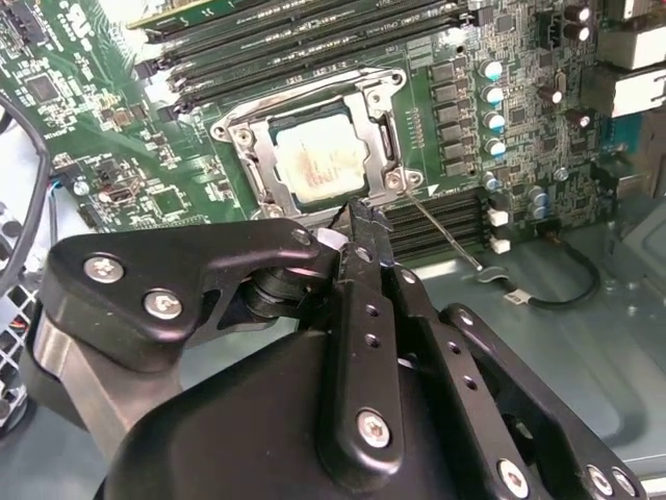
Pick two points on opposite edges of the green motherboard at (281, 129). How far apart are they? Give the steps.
Physical span ≈ 29.6 cm
Edge pixels: (41, 129), (603, 129)
Span in pixels = 603 - 41 = 562 px
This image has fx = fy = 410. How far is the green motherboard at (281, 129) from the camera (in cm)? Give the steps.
Distance from the camera = focal length * physical span / span in pixels = 410 * 29.6 / 562 = 21.6 cm
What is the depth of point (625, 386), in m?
0.175
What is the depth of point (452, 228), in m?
0.250
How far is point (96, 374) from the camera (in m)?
0.065
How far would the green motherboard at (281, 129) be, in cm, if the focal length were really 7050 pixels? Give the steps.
Distance from the camera = focal length * physical span / span in pixels = 7050 * 29.6 / 562 = 371.3 cm
